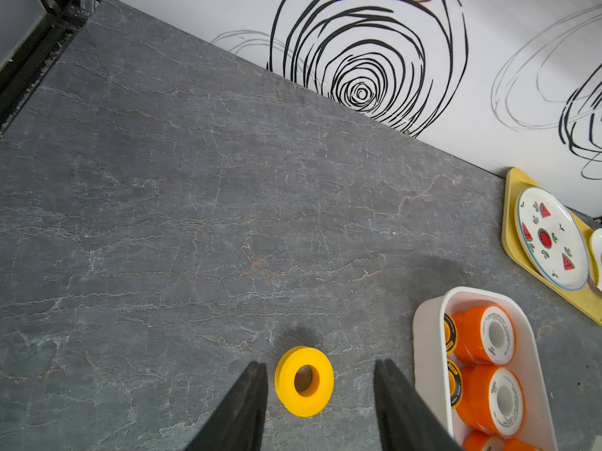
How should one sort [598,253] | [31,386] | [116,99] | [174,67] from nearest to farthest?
1. [31,386]
2. [116,99]
3. [174,67]
4. [598,253]

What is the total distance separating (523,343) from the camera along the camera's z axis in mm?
319

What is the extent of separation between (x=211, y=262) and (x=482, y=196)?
0.51m

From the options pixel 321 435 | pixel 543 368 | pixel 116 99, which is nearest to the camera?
pixel 321 435

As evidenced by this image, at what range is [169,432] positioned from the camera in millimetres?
231

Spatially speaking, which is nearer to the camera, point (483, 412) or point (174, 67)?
point (483, 412)

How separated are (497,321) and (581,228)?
0.45 meters

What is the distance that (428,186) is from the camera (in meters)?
0.44

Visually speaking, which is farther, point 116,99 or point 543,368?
point 543,368

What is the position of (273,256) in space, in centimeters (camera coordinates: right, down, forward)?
(-3.3, 3.6, 30.9)

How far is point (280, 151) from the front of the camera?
14.25 inches

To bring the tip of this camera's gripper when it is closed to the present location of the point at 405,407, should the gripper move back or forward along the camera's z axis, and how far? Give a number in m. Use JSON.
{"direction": "back", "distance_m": 0.029}

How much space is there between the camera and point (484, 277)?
40.8cm

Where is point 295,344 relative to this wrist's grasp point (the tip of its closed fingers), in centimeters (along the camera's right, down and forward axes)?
(-1.3, 7.5, 19.0)

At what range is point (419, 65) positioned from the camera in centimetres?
38.8

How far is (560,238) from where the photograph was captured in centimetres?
49.6

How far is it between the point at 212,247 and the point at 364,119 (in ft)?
1.07

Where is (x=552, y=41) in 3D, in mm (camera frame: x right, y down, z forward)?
(355, -243, 332)

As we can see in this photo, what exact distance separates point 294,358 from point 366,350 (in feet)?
0.34

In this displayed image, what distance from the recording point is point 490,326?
327 mm

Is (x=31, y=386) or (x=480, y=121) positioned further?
(x=480, y=121)

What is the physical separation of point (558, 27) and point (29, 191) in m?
0.65

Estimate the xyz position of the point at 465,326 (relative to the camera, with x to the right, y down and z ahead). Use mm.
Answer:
(223, 128, 324)

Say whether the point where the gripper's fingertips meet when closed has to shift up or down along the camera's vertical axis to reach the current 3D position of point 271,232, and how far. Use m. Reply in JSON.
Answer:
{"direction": "up", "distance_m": 0.043}

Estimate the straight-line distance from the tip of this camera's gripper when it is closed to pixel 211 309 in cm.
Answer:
20.7

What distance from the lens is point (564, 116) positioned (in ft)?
1.36

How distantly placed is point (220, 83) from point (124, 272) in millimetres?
261
